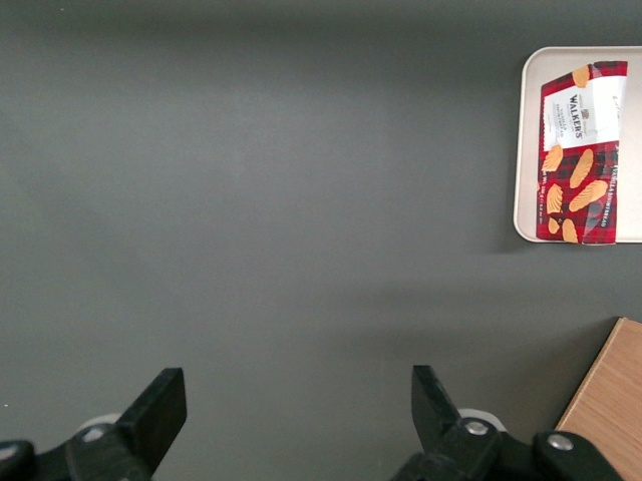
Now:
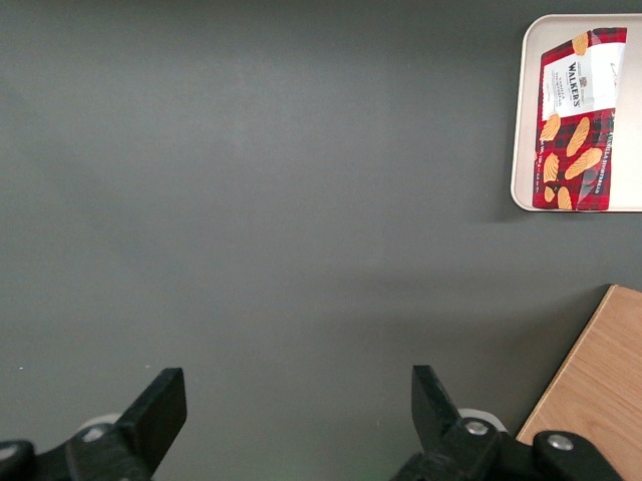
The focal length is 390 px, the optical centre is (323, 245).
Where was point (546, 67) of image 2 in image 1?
[546, 98]
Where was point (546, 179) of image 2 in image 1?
[549, 211]
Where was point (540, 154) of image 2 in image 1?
[542, 185]
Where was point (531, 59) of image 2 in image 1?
[531, 90]
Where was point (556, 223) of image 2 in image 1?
[561, 255]
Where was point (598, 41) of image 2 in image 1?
[599, 74]
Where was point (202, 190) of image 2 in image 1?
[198, 221]
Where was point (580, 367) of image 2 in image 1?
[590, 404]
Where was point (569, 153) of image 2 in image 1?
[572, 185]
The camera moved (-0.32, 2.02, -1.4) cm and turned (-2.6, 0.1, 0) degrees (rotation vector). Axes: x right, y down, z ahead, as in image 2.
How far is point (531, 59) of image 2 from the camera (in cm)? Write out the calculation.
Match in image 1: (531, 90)
Lens distortion: small
With the camera's turn undone = (531, 90) rotated by (2.6, -0.1, 0) degrees = (534, 69)
Parallax in y = 69 − 59 = 10 px
Pixels from centre = 69 − 245 = -176 px
Depth = (focal length × move down − pixels from centre × move ahead) ÷ parallax = (390 × 2.02 − (-176) × (-1.4)) ÷ 10 = (787.8 − 246.4) ÷ 10 = 541.4 ÷ 10 = 54.1 cm
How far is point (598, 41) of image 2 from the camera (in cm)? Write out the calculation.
Match in image 1: (599, 74)
Lens distortion: small
With the camera's turn undone = (599, 74) rotated by (2.6, -0.1, 0) degrees = (604, 53)
Parallax in y = 53 − 41 = 12 px
Pixels from centre = 53 − 245 = -192 px
Depth = (focal length × move down − pixels from centre × move ahead) ÷ parallax = (390 × 2.02 − (-192) × (-1.4)) ÷ 12 = (787.8 − 268.8) ÷ 12 = 519 ÷ 12 = 43.2 cm
